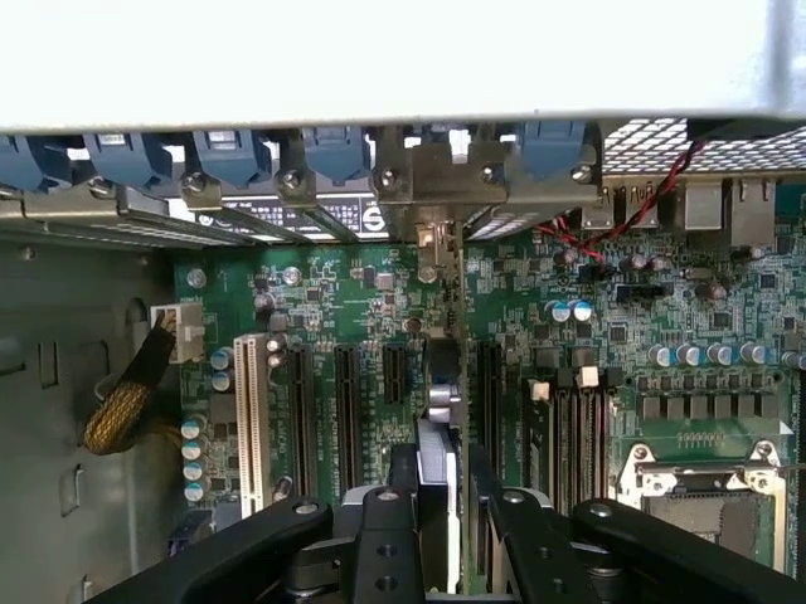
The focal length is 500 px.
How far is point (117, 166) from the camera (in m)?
0.094
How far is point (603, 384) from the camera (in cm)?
20.8
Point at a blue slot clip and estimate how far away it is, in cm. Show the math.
Position in the image: (334, 152)
Edges: (306, 158), (368, 151)
Size in the image = sqrt((368 - 306)**2 + (158 - 151)**2) = 62 px
True size ~ 1.2 cm
Depth = focal length * true size / size in the image = 500 * 1.2 / 62 = 9.7 cm
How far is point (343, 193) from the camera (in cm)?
10.7
